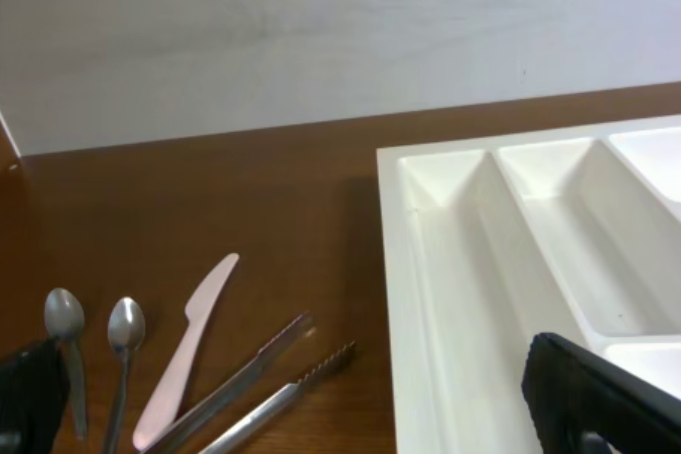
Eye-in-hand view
Please report the distance between the lens and the metal utensil at column 292, row 391. Use inches. Format: JSON
=> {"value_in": 11.1}
the move, not forward, that aims the claw at the metal utensil at column 292, row 391 in inches? Format: JSON Use signs: + is left and down.
=> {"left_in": 0.2, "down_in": 6.2}
Is the spoon at column 63, row 307 sitting left or right of the fingertips? Format: JSON
=> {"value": "left"}
If the gripper were to line up with the shiny handle at column 77, row 354, would it shift left or right? Format: JSON
=> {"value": "left"}
